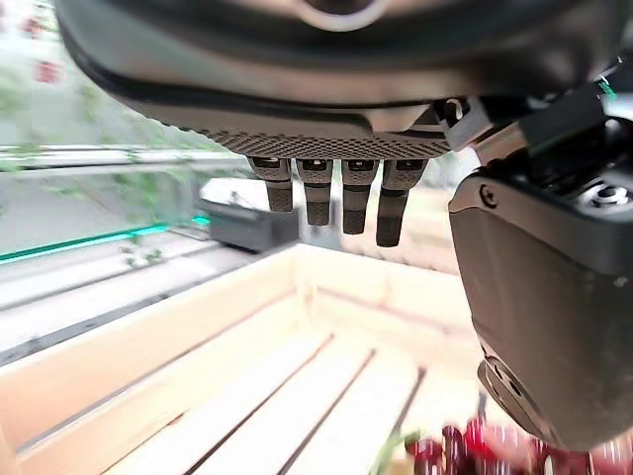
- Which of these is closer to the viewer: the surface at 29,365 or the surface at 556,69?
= surface at 556,69
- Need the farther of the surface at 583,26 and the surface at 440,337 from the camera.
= surface at 440,337
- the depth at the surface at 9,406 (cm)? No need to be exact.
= 21
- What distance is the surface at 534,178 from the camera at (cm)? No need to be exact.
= 6
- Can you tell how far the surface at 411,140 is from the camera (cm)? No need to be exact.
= 7
